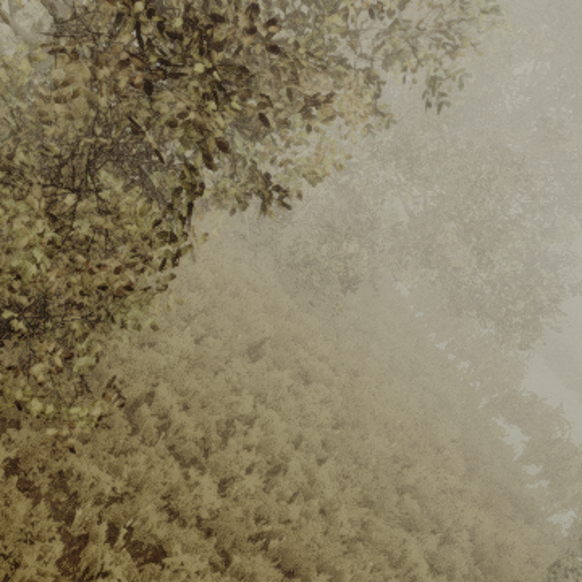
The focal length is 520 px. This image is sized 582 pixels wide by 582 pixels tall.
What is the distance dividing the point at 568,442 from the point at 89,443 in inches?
690

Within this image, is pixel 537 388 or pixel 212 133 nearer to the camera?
pixel 212 133

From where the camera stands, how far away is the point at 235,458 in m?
8.21

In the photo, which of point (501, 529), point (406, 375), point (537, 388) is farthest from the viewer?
point (537, 388)

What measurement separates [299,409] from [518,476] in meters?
8.57

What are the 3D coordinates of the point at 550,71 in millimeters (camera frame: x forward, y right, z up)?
(17993, 8480, 7373)

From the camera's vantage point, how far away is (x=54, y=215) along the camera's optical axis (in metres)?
3.59

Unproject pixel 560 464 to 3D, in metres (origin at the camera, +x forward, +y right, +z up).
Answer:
(17.68, 8.10, -5.25)

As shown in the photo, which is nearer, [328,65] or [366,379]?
[328,65]

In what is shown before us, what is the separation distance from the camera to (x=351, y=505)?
9.26 metres

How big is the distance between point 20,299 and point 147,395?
4.37m

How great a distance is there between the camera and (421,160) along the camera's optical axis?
590 inches

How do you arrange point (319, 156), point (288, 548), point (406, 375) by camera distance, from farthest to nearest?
point (406, 375)
point (288, 548)
point (319, 156)

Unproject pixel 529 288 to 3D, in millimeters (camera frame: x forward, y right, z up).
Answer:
(17136, 7194, 168)

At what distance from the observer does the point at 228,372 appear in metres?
9.95

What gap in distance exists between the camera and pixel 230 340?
10599mm

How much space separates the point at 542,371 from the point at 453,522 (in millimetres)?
25807

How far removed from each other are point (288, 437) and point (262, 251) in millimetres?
6568

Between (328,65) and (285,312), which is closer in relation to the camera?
(328,65)

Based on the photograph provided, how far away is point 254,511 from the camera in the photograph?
25.1ft

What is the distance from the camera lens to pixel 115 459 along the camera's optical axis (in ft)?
22.3

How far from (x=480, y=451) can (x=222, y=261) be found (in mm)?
9017

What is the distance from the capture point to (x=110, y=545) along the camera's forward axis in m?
6.16
